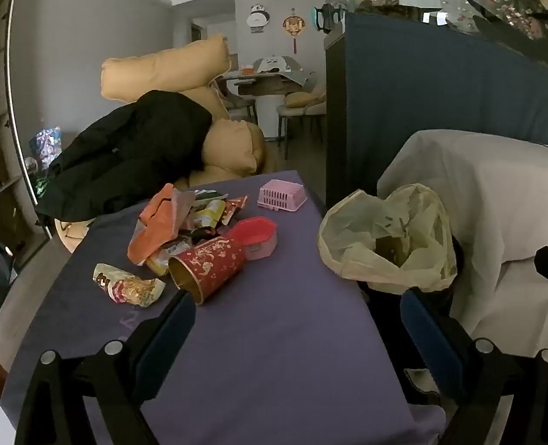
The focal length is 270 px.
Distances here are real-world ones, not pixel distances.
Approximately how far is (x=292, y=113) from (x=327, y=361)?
85.45 inches

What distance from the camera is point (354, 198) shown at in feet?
1.329

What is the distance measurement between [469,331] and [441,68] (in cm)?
53.9

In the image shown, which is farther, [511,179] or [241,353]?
[511,179]

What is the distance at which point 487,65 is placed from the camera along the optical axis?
399mm

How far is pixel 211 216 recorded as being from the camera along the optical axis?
39.1 centimetres

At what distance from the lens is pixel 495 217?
0.281 meters

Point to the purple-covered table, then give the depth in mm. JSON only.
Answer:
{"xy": [265, 334], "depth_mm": 259}

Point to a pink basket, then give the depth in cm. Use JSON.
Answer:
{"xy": [280, 193], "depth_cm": 46.5}

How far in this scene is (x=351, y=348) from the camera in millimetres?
228

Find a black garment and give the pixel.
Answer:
(135, 157)

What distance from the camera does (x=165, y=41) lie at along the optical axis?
10.853 feet

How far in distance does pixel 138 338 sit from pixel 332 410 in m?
0.184

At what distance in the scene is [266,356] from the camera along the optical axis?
9.26 inches

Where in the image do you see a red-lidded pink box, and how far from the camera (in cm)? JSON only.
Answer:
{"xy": [256, 234], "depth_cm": 36.9}

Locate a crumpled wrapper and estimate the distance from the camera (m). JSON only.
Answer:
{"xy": [127, 287], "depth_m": 0.308}

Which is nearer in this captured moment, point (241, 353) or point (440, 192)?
point (241, 353)

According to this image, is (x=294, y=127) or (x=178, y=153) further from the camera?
(x=294, y=127)

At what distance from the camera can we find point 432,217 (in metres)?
0.404

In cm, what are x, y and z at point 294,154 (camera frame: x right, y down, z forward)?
(19.5, -66.9, 253.0)

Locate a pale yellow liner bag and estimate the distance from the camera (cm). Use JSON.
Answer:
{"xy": [385, 239], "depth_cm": 38.3}

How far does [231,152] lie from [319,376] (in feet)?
2.083

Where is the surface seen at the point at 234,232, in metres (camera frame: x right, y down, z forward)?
(-0.057, 0.014, 0.379)
